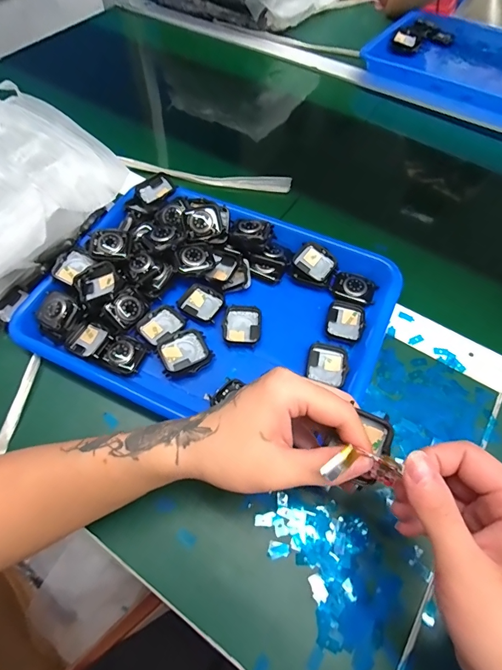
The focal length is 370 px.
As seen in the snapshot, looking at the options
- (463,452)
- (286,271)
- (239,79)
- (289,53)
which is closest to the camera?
(463,452)

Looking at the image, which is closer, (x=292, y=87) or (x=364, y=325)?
(x=364, y=325)

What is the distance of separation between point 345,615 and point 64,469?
225 mm

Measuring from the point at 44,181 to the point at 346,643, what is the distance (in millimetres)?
474

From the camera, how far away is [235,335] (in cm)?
37.5

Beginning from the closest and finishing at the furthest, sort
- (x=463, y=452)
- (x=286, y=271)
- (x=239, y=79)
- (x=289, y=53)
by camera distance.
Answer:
1. (x=463, y=452)
2. (x=286, y=271)
3. (x=289, y=53)
4. (x=239, y=79)

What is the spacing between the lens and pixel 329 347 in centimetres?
36.5

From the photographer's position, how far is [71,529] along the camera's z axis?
0.272 meters

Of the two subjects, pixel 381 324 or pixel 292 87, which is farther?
pixel 292 87

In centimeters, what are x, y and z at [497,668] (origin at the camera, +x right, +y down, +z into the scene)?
(10.5, 14.1, 15.8)

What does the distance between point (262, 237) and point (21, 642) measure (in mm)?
1012

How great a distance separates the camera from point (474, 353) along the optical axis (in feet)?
1.225

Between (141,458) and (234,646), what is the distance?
6.09 inches

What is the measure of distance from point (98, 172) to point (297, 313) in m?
0.264

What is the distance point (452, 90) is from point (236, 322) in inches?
20.41

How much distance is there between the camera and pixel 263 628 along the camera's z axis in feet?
0.873

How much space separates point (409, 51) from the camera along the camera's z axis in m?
0.649

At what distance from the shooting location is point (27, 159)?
40.3cm

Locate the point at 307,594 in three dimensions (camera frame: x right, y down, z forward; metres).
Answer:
(0.042, 0.192, 0.276)

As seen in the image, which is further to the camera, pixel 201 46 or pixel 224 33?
pixel 201 46

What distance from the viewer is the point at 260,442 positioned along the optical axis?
8.64 inches

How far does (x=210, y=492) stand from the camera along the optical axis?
30.6 centimetres

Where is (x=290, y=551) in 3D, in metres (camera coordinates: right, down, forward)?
(0.030, 0.168, 0.290)
